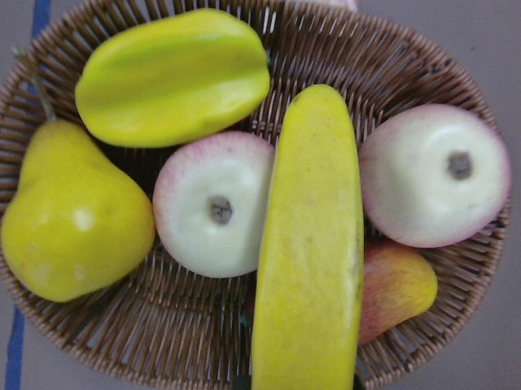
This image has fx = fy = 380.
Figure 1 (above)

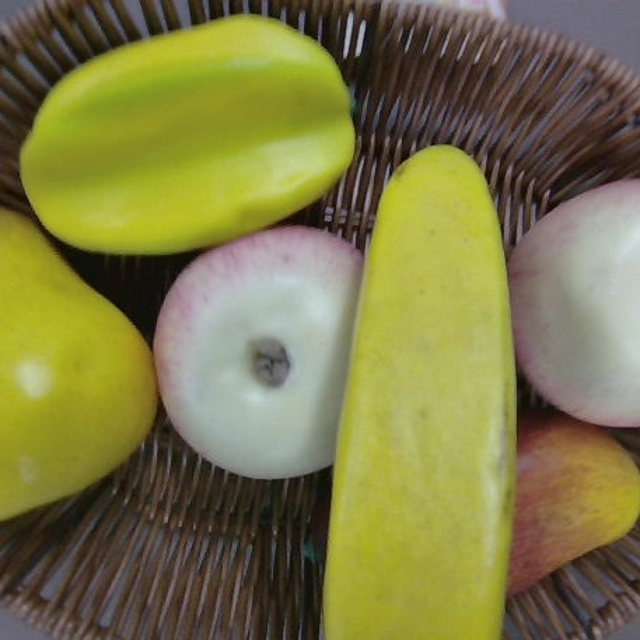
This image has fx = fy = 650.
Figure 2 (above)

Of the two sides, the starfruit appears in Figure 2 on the left.
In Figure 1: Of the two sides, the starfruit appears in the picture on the left.
